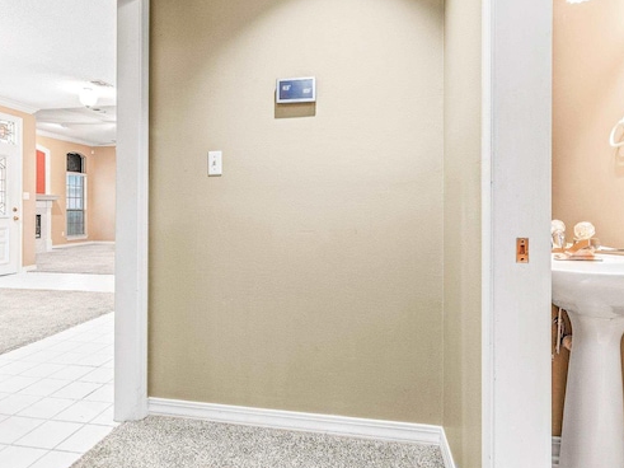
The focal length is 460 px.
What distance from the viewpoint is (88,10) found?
140 inches

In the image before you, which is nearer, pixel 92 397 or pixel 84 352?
pixel 92 397

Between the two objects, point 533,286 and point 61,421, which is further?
point 61,421

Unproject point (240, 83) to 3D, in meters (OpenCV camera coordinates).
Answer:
(-0.32, -0.67, 2.02)

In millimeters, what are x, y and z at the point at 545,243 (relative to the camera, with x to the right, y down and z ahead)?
(557, 22, 1116)

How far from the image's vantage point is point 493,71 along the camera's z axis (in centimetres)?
111

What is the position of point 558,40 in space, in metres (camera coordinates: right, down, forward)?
(0.96, -0.75, 1.81)

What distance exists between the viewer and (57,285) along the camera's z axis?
224 inches

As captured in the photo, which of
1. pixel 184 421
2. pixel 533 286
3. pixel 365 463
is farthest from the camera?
pixel 184 421

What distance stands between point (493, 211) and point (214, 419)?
158cm

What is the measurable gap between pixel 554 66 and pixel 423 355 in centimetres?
126

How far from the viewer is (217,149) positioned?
2045 millimetres

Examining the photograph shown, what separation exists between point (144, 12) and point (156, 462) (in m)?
1.88

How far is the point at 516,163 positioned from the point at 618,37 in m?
1.09

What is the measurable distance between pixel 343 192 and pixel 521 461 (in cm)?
116

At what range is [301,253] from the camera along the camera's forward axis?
2.00 m

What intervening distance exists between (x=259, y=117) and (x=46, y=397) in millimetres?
1828

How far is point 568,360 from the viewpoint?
1804 mm

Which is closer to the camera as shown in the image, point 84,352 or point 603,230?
point 603,230

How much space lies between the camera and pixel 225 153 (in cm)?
204

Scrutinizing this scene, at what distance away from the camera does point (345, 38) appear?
1.93 m

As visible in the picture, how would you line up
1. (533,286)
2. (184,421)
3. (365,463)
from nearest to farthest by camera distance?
(533,286) → (365,463) → (184,421)

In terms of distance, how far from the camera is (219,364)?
81.6 inches
